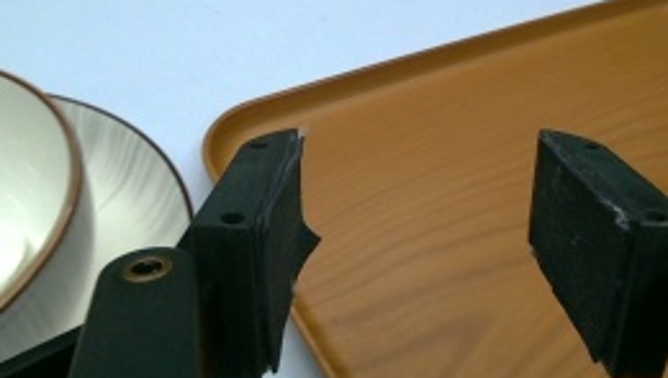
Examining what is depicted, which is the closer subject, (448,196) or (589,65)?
(448,196)

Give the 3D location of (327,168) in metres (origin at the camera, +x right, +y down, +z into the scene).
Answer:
(-0.002, -0.009, 0.250)

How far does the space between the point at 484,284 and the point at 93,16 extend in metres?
0.27

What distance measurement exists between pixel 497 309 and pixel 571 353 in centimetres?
2.9

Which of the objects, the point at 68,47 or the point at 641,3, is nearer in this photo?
the point at 68,47

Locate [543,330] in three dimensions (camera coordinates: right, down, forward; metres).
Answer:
(0.076, 0.051, 0.197)

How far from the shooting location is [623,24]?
14.16 inches

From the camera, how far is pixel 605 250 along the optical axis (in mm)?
78

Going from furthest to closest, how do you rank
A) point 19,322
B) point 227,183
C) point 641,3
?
point 641,3, point 19,322, point 227,183

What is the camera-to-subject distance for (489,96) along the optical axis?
0.29m

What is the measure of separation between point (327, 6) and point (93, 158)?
0.19 meters

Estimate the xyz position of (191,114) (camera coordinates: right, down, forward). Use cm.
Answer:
(-6.8, -3.6, 27.7)

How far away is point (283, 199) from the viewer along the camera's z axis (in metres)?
0.09

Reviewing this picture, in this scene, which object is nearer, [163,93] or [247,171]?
[247,171]

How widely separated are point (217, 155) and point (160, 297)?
0.596 feet

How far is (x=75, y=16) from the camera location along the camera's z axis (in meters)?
0.33

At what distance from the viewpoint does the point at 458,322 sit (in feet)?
0.65

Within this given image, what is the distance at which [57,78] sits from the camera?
0.949 ft

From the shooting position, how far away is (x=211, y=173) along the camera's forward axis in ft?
0.76

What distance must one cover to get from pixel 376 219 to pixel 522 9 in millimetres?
227

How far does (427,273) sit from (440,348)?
0.03 metres

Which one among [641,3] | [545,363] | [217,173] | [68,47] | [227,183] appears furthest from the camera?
[641,3]

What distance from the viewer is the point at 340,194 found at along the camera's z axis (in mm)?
240
